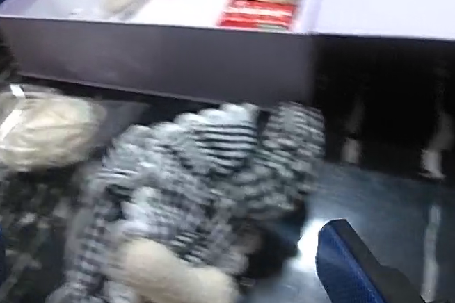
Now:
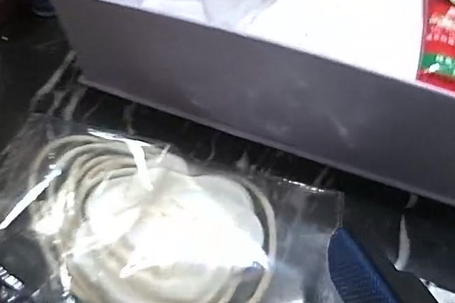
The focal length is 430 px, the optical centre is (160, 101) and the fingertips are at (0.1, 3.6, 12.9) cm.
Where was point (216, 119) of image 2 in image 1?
[83, 79]
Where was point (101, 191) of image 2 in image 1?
[18, 111]
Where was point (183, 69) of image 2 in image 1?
[60, 48]
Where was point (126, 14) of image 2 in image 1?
[32, 23]
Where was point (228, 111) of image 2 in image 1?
[86, 71]
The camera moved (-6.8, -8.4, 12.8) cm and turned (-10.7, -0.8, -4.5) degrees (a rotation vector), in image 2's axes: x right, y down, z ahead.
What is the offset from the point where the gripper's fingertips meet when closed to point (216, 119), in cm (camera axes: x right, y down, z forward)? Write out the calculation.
Match in image 1: (83, 79)
Lens distortion: small
Corrected for the turn = (83, 79) rotated by (10.7, 0.8, 4.5) degrees = (92, -9)
Shift in y = -9 - 119 = -128 px
Pixels from centre = -9 - 101 = -110 px
Depth = (focal length * move down - pixels from centre * move ahead) / shift = (430 * (-8.4) - (-110) * 12.8) / (-128) = (-3612 - (-1408)) / (-128) = -2204 / (-128) = 17.2 cm
Right of the camera = (x - centre x) * depth / focal length = (216 - 160) * 17.2 / 430 = 2.2 cm
Down from the camera = (y - centre y) * depth / focal length = (119 - 101) * 17.2 / 430 = 0.7 cm
From the fingertips = (right, down, depth) - fingertips = (2.2, 0.7, 17.2) - (0.1, 3.6, 12.9) = (2.1, -2.9, 4.3) cm
Would the fingertips close on that exact spot? no
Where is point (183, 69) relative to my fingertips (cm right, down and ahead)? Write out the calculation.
Match in image 1: (60, 48)
Lens distortion: small
Corrected for the turn = (60, 48) rotated by (10.7, 0.8, 4.5) degrees = (70, -44)
Shift in x = 70 - 183 = -113 px
Pixels from centre = 70 - 160 = -90 px
Depth = (focal length * move right - pixels from centre * move ahead) / shift = (430 * (-6.8) - (-90) * 12.8) / (-113) = (-2924 - (-1152)) / (-113) = -1772 / (-113) = 15.7 cm
Right of the camera = (x - centre x) * depth / focal length = (183 - 160) * 15.7 / 430 = 0.8 cm
Down from the camera = (y - centre y) * depth / focal length = (69 - 101) * 15.7 / 430 = -1.2 cm
From the fingertips = (right, down, depth) - fingertips = (0.8, -1.2, 15.7) - (0.1, 3.6, 12.9) = (0.7, -4.8, 2.8) cm
Would the fingertips close on that exact spot? no
